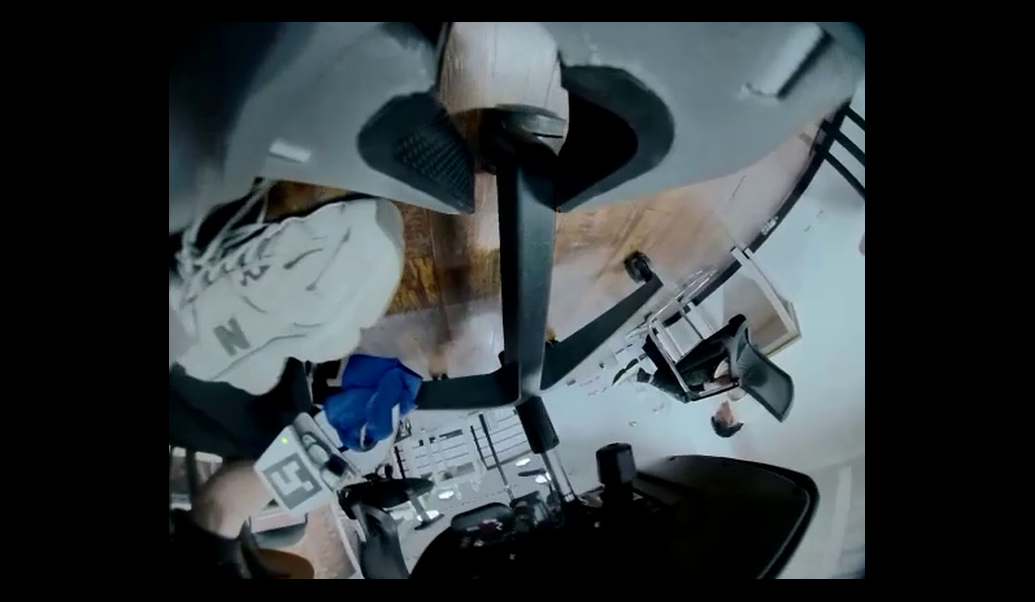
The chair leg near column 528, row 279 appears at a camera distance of 14 cm.
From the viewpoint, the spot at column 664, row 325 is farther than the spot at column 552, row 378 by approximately 177 cm.
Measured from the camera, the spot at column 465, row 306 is 32 cm away.
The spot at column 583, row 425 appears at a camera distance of 330 cm.
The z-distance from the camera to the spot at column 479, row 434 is 279 cm.
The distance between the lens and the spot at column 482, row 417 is 229 cm.
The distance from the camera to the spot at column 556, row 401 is 364 cm.
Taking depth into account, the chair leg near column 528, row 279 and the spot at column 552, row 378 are 22 cm apart.
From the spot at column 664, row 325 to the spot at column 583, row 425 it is 247 cm.
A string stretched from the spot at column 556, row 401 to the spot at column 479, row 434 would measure 163 cm.
